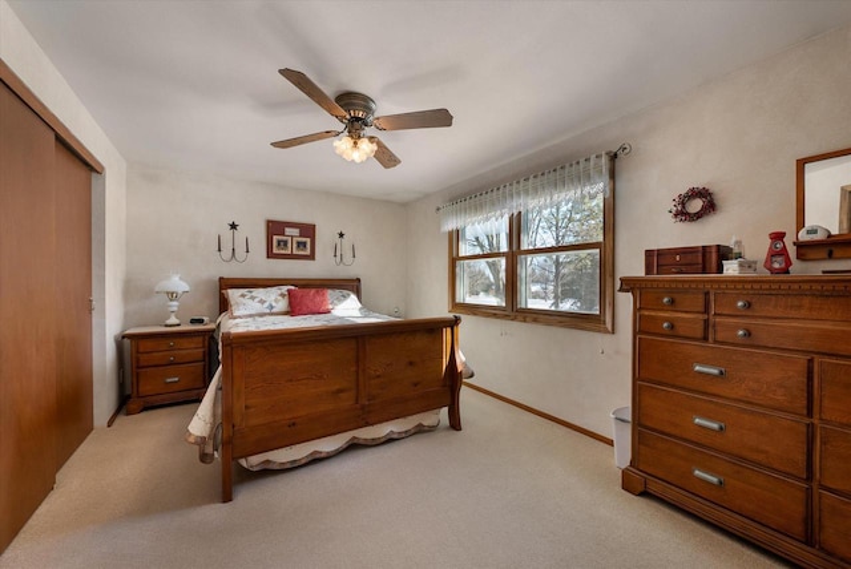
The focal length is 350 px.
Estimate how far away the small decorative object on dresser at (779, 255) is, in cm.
163.6
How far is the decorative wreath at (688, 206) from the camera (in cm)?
216.6
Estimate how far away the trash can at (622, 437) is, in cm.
215.4
